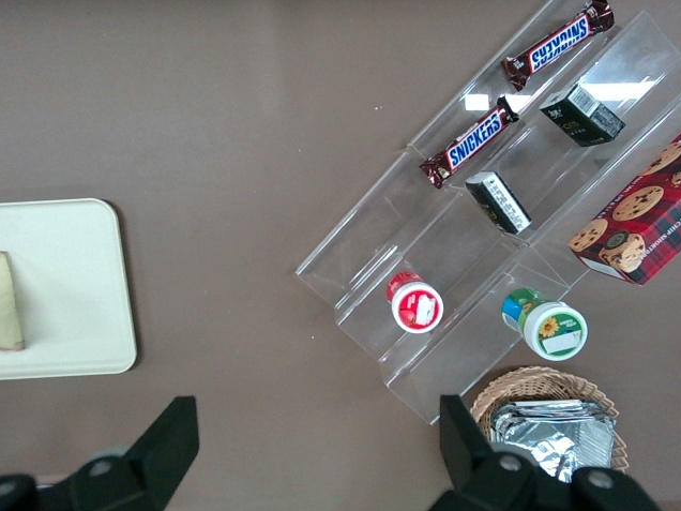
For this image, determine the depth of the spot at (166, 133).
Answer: Around 23.2 in.
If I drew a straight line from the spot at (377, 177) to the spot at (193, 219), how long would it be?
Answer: I get 10.5 in.
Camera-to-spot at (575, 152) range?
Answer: About 22.4 in.
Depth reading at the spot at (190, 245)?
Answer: 24.2 in.
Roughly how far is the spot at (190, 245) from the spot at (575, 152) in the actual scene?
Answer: Looks like 21.6 in.
